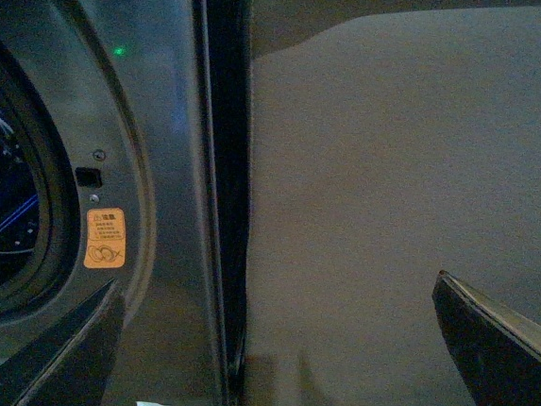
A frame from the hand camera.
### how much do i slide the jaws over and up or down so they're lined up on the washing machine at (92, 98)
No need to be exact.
For the TCP to aim directly at the washing machine at (92, 98), the required in-plane correction is 4 inches left and 0 inches up.

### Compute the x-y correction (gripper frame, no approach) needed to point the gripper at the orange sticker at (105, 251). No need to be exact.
Aligning the claw with the orange sticker at (105, 251) in the gripper's own frame takes 4 inches left and 4 inches down.

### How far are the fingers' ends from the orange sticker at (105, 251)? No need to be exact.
Measured from the fingertips, the orange sticker at (105, 251) is 9 inches away.

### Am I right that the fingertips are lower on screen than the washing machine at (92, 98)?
Yes.

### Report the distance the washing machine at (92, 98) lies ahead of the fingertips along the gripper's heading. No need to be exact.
The approach depth from the fingertips to the washing machine at (92, 98) is about 6 inches.

